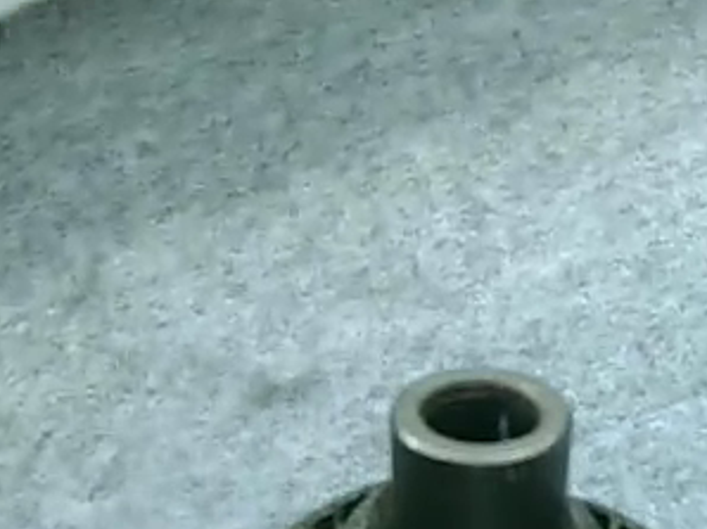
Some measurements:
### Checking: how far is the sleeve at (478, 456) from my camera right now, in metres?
approx. 0.096 metres

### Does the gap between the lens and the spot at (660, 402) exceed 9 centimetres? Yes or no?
yes

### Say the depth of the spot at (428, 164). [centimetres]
approx. 28.0 centimetres

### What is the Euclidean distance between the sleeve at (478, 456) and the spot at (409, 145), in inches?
approx. 7.7 inches

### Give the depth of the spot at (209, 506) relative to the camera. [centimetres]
approx. 22.8 centimetres

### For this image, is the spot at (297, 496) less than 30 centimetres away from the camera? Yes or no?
yes

